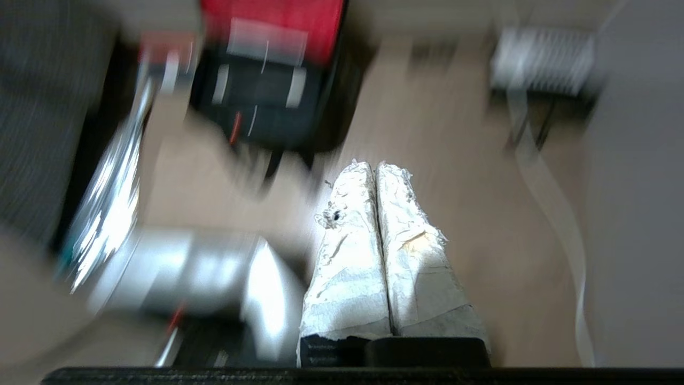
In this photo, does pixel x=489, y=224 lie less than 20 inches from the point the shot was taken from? no
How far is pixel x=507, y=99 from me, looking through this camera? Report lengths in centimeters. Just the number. 77.5
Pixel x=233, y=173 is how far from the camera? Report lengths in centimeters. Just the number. 86.3
